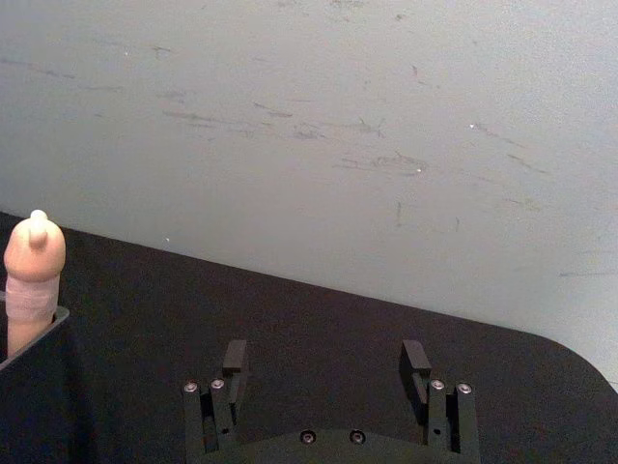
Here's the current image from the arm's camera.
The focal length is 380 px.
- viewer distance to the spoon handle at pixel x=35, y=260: 11.9 cm
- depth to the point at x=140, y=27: 36.5 cm
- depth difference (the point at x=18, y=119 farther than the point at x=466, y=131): 5.9 cm
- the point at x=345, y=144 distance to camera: 38.1 cm
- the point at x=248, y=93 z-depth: 37.5 cm
